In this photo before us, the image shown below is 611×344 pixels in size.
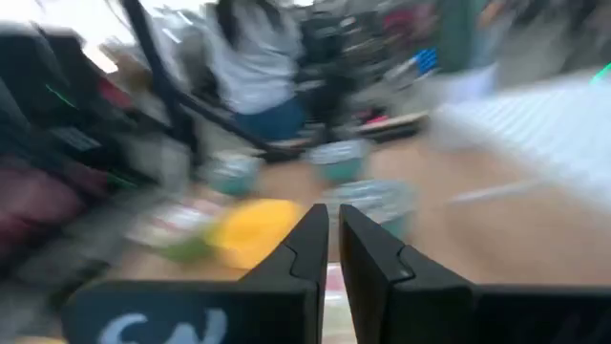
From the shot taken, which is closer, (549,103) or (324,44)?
(549,103)

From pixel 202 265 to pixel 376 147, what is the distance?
0.535 metres

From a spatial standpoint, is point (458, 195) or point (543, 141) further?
point (458, 195)

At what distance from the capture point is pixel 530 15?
3101 mm

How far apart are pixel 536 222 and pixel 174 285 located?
0.474 meters

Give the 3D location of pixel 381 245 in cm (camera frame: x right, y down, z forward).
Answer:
(1.8, 1.7, 7.4)

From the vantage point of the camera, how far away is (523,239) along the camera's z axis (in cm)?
36.5

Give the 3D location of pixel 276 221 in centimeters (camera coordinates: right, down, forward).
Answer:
(-4.4, 7.4, 48.1)

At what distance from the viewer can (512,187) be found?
479mm

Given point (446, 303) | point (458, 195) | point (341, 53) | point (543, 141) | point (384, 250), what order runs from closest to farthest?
point (446, 303) → point (384, 250) → point (543, 141) → point (458, 195) → point (341, 53)

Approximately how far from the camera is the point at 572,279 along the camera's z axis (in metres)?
0.297

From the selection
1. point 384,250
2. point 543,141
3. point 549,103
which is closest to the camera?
point 384,250

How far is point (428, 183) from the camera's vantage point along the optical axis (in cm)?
55.7

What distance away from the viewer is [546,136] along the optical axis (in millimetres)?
291

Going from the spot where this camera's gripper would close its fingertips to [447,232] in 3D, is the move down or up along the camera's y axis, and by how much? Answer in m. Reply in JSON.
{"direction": "down", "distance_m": 0.060}

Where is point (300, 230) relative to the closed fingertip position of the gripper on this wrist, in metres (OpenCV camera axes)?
(-0.012, -0.003, -0.027)

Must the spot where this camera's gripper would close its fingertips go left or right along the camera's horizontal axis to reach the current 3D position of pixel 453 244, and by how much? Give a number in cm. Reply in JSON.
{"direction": "right", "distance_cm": 17.4}

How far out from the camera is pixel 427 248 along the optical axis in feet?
1.263

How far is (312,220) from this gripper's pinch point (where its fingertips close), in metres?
0.021

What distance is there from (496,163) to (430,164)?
118 millimetres

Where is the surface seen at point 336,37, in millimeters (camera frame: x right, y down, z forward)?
(64, -271, 620)

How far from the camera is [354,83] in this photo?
0.588m

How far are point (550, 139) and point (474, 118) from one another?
0.101 m

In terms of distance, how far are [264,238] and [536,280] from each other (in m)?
0.326

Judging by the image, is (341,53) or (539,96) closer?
(539,96)

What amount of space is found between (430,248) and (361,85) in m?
0.332

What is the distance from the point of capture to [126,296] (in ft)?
0.113
